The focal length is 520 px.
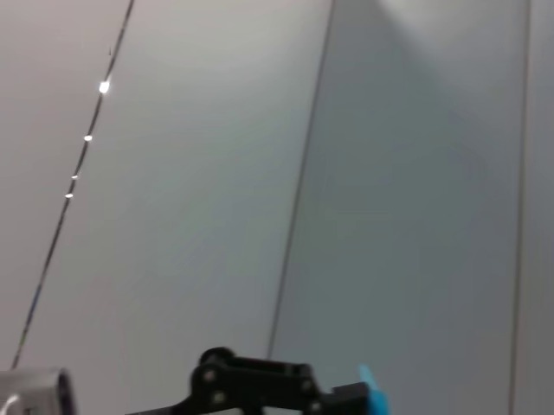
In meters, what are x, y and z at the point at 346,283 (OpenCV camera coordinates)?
(0.089, 0.104, 0.734)

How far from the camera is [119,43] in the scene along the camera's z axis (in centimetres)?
77.0

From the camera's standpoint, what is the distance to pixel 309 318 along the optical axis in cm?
77.4

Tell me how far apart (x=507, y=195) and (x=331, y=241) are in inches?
11.01

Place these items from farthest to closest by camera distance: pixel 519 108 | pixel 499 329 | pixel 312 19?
1. pixel 312 19
2. pixel 519 108
3. pixel 499 329

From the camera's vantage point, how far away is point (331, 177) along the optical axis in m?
0.843

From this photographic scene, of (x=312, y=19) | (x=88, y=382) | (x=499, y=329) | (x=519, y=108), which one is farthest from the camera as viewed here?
(x=312, y=19)

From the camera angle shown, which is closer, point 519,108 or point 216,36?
point 519,108

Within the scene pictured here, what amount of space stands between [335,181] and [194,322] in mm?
306

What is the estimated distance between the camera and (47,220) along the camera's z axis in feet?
2.261

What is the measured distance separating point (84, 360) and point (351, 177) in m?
0.455

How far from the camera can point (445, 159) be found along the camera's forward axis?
0.666 m

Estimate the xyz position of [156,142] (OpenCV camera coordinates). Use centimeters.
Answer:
(-18.8, -9.9, 77.9)

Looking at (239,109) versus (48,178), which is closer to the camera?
(48,178)

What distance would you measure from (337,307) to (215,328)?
189 mm

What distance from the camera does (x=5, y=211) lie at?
2.178 ft

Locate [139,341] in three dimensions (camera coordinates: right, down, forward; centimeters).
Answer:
(-19.8, 18.5, 73.0)

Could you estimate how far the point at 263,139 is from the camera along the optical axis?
0.873m

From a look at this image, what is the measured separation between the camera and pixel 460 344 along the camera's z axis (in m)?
0.563

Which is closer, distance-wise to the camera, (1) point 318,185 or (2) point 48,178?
(2) point 48,178

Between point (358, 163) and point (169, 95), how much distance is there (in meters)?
0.307

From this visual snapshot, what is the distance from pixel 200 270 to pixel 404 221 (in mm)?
309

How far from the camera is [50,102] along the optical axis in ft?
2.325
